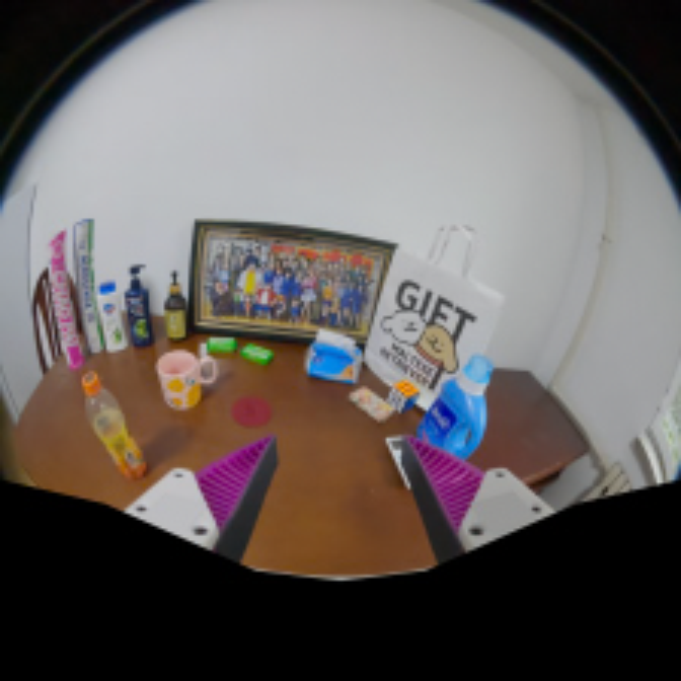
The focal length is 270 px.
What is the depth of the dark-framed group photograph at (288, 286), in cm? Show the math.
True size ≈ 32.9 cm
Opposite edges: (284, 339), (294, 230)
Size in the image = √((294 - 284)² + (339 - 230)²) = 109 px
Depth = focal length × true size / size in the image = 270 × 32.9 / 109 = 81.5 cm
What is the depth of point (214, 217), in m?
0.69
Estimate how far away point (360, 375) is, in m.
0.75
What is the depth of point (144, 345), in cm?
62.5
